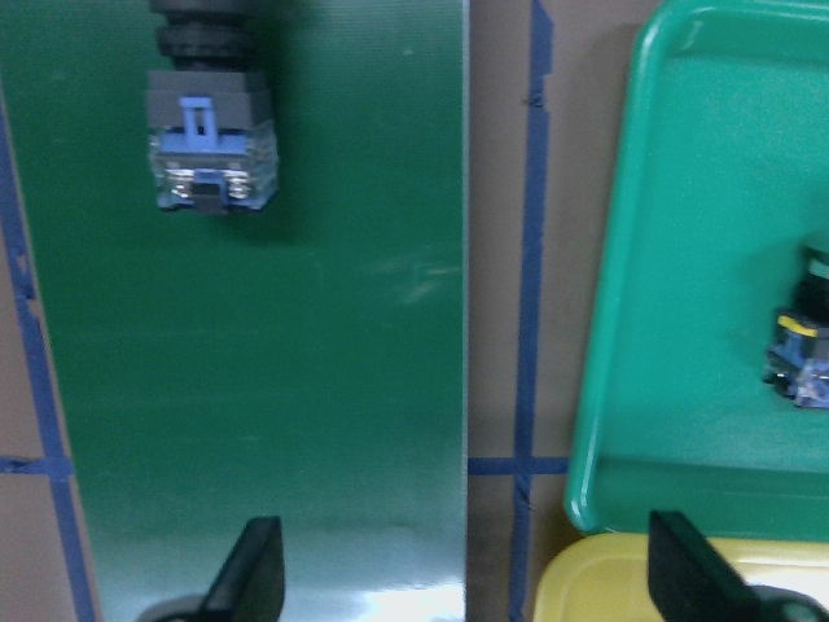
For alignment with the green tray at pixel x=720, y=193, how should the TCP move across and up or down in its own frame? 12.5 cm to the right / 9.8 cm up
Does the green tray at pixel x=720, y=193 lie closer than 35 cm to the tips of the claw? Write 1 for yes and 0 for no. 1
